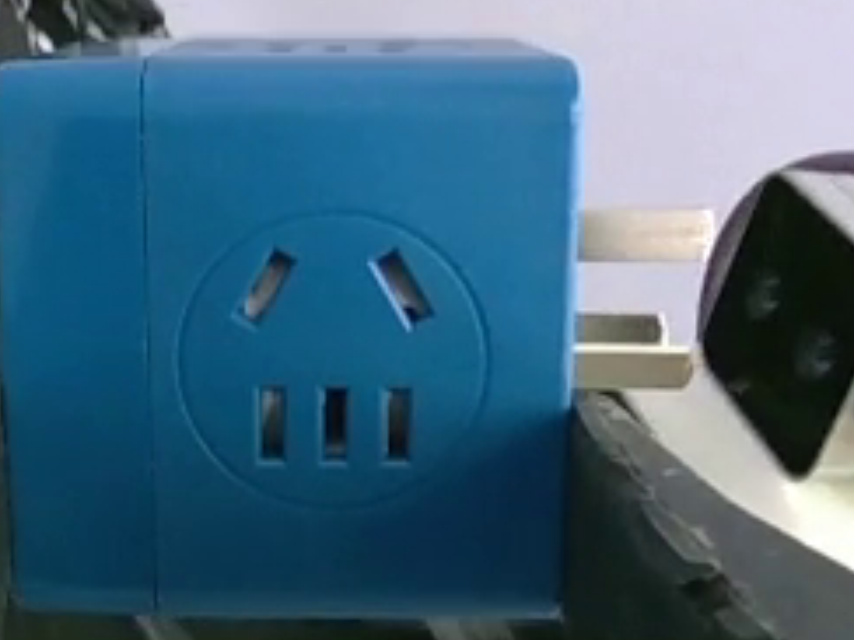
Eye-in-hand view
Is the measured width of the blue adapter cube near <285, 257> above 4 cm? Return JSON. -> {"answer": true}
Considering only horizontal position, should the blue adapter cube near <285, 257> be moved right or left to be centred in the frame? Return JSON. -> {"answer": "right"}
